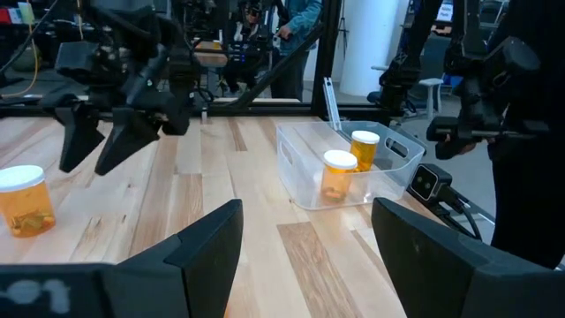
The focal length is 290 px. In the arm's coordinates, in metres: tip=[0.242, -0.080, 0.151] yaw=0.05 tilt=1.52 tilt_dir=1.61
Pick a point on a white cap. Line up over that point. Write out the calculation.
White cap: at (340, 159)
Where the gripper would land: below the image
Gap right in the image: about 0.074 m
Gap up in the image: about 0.271 m
Image right, in the arm's axes = (cos(yaw), sin(yaw)) = (cos(0.05), sin(0.05)) = (0.999, 0.050)
Image up, in the arm's axes = (-sin(yaw), cos(yaw)) = (-0.050, 0.999)
Move = gap right * image right + gap up * image up = 0.074 * (0.999, 0.050) + 0.271 * (-0.050, 0.999) = (0.060, 0.274) m
Goal = tip + move = (0.242, -0.080) + (0.060, 0.274) = (0.302, 0.194) m
Distance to move = sqrt(0.060^2 + 0.274^2) = 0.280 m
Already lined up (within 0.02 m)? 0.280 >= 0.02, so no
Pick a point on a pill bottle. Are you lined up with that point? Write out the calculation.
Pill bottle: at (26, 208)
Where the gripper would land: below the image
Gap right in the image: about -0.269 m
Gap up in the image: about 0.159 m
Image right, in the arm's axes = (cos(yaw), sin(yaw)) = (cos(0.05), sin(0.05)) = (0.999, 0.050)
Image up, in the arm's axes = (-sin(yaw), cos(yaw)) = (-0.050, 0.999)
Move = gap right * image right + gap up * image up = -0.269 * (0.999, 0.050) + 0.159 * (-0.050, 0.999) = (-0.277, 0.145) m
Goal = tip + move = (0.242, -0.080) + (-0.277, 0.145) = (-0.035, 0.065) m
Distance to move = sqrt((-0.277)^2 + 0.145^2) = 0.313 m
Lined up (within 0.02 m)? 0.313 >= 0.02, so no
